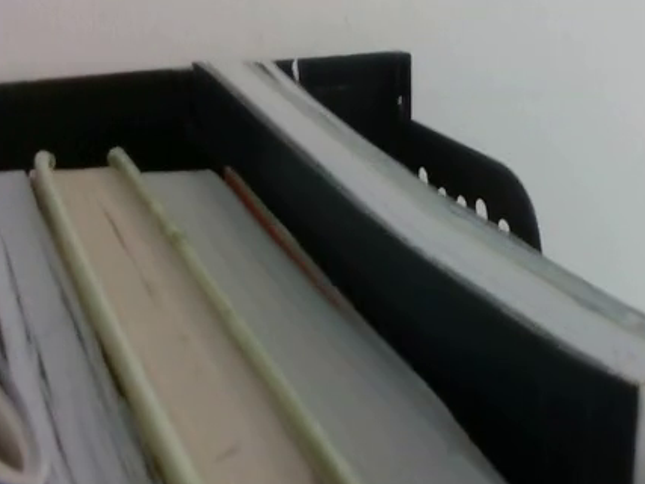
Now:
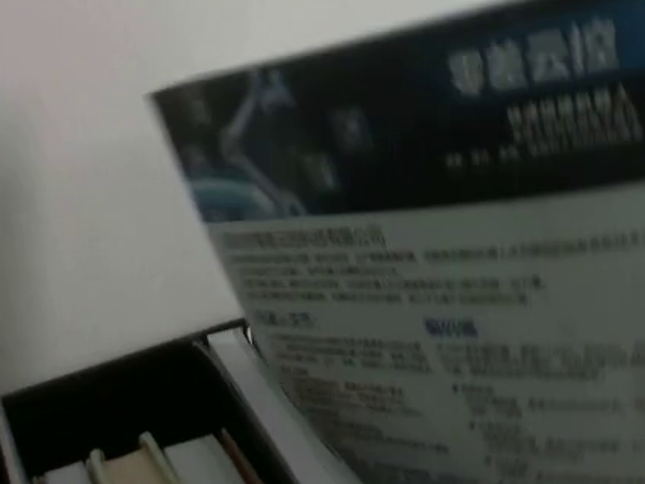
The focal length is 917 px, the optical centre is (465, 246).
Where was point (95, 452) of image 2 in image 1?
[43, 155]
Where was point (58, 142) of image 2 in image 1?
out of view
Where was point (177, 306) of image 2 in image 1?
[176, 21]
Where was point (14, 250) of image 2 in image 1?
out of view
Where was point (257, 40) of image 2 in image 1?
out of view
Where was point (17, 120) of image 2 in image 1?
out of view
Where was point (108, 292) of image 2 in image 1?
out of view
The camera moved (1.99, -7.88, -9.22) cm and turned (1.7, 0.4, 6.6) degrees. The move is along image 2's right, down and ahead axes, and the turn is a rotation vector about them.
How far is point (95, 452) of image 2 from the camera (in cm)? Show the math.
In image 1: (43, 155)
Lens distortion: small
Without the rotation = (43, 155) rotated by (-1.7, -0.4, -6.6) degrees = (30, 232)
Parallax in y = 232 - 452 = -220 px
Pixels from centre = 232 - 246 = -14 px
Depth = (focal length * move down - pixels from centre * move ahead) / parallax = (917 * (-7.88) - (-14) * (-9.22)) / (-220) = (-7225.96 - 129.08) / (-220) = -7355.04 / (-220) = 33.4 cm
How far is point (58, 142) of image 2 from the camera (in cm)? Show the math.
In image 1: out of view, so can't triangulate
Depth by eye ≈ 35.5 cm
